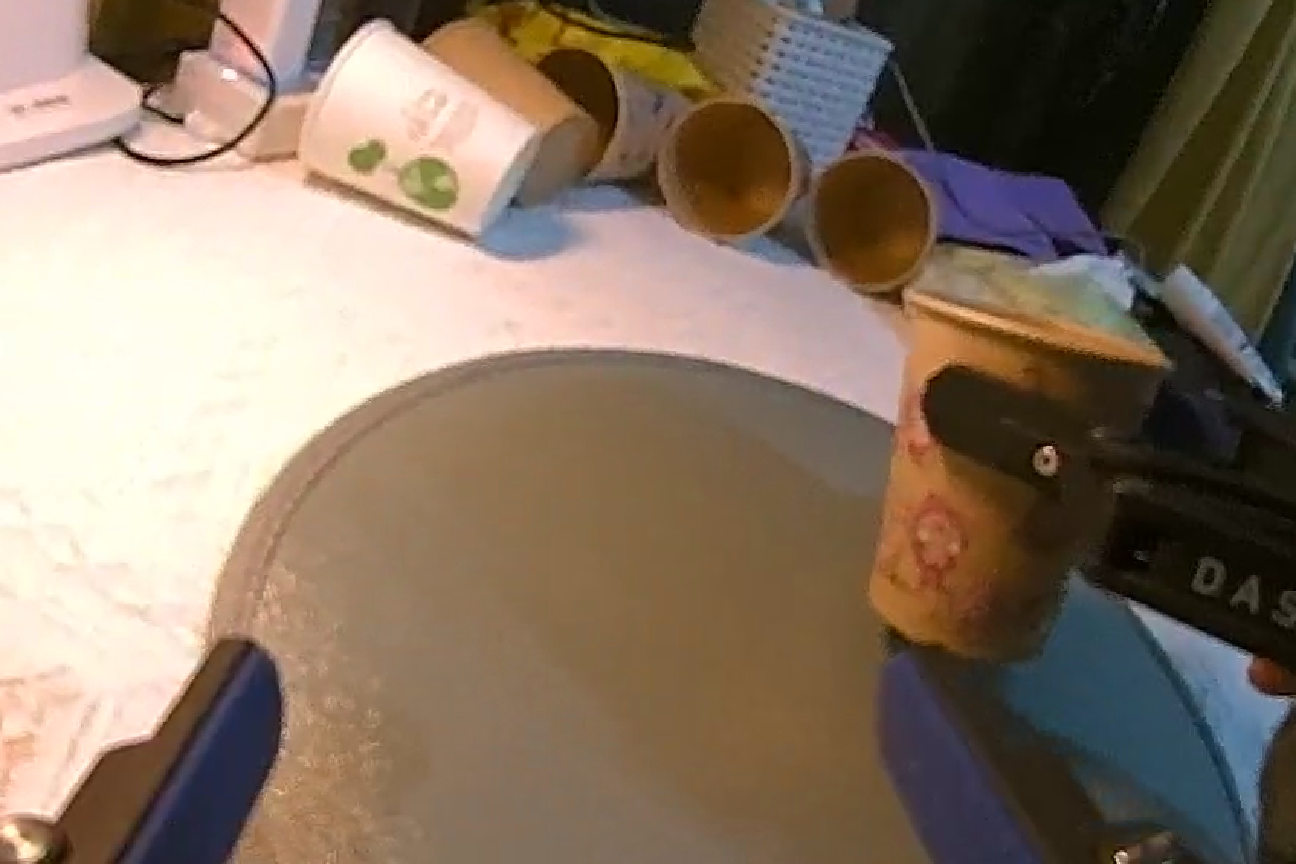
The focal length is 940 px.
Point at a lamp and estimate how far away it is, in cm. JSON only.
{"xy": [6, 86], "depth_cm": 32.9}
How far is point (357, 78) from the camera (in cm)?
35.5
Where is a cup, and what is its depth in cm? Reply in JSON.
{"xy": [396, 127], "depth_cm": 35.8}
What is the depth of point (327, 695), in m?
0.186
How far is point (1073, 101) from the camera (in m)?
1.063
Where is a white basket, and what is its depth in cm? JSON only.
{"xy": [811, 72], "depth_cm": 55.1}
